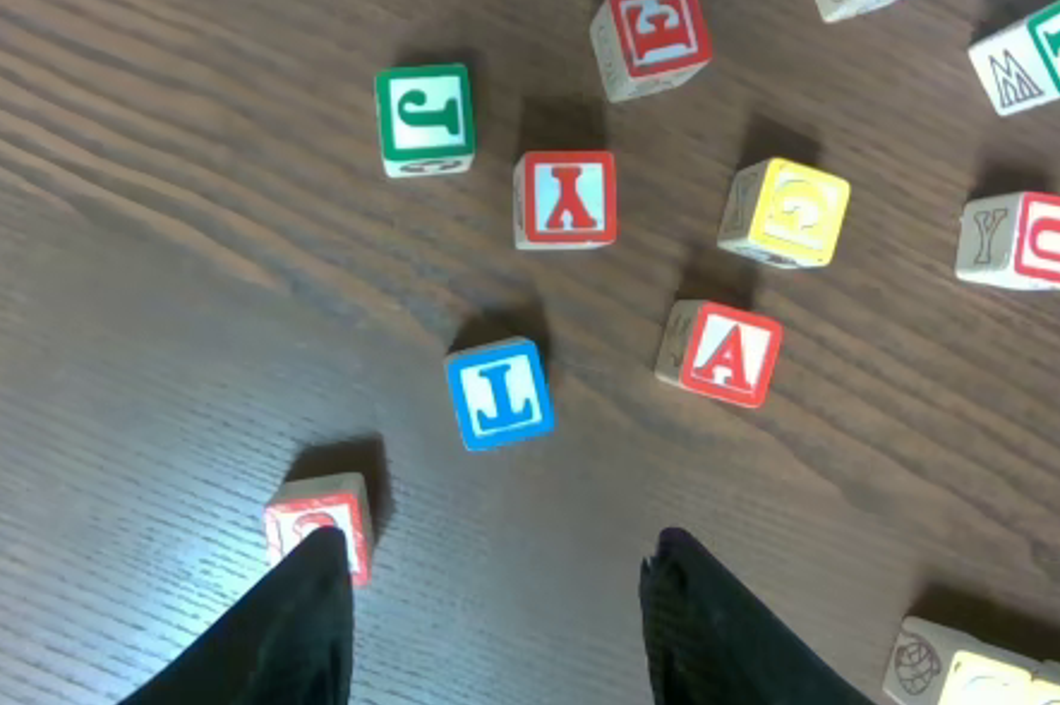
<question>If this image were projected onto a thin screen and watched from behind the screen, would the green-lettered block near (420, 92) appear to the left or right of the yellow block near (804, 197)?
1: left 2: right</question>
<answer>2</answer>
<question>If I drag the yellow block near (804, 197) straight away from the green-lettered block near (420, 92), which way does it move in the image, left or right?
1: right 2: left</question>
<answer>1</answer>
